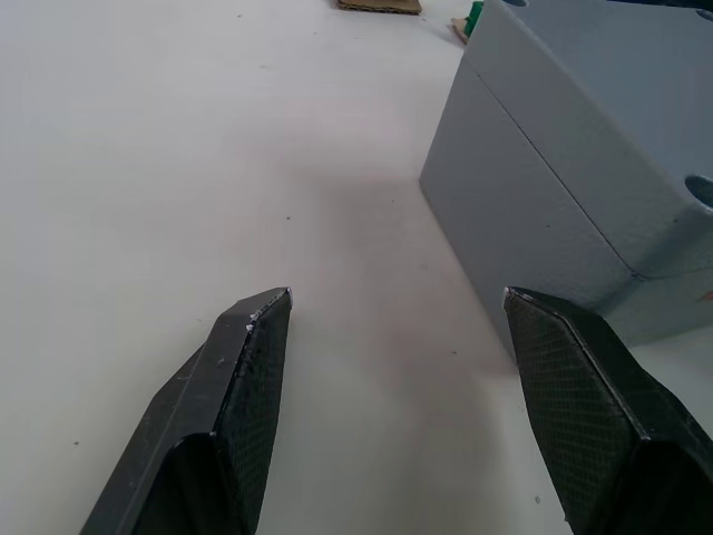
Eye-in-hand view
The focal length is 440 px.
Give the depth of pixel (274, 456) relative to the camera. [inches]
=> 3.4
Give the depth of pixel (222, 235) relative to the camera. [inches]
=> 4.6
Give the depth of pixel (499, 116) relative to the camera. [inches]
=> 4.0
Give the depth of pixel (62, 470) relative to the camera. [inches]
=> 3.2
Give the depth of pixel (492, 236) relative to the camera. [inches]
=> 4.3
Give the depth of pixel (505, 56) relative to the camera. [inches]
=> 3.7
